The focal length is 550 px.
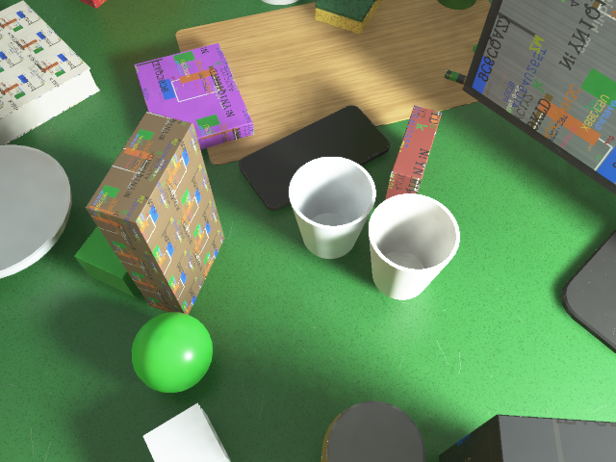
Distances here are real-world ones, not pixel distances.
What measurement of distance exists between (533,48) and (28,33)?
56.6 centimetres

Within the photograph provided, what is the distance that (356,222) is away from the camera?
0.477 m

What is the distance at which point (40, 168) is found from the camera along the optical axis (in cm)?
57.4

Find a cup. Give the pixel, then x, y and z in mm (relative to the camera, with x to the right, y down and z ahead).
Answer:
(410, 243), at (100, 13, 537)

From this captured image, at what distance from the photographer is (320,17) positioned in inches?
28.01

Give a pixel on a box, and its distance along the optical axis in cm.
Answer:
[413,152], 52.0 cm

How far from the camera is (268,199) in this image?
572mm

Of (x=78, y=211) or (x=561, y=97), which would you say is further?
(x=78, y=211)

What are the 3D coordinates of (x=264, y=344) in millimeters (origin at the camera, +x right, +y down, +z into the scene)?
(-40, 104, 506)

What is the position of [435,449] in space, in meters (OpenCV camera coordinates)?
(0.106, 0.183, 0.460)

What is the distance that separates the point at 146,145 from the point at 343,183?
203 mm

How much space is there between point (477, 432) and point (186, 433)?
0.215 meters

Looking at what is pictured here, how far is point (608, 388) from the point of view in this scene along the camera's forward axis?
485mm

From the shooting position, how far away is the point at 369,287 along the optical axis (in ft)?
1.750

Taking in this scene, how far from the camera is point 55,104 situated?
63.3cm

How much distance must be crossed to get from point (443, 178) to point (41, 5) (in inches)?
22.70

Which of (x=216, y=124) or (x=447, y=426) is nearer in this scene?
(x=447, y=426)

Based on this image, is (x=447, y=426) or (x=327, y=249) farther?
(x=327, y=249)

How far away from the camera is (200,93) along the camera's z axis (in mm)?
629

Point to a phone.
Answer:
(309, 144)
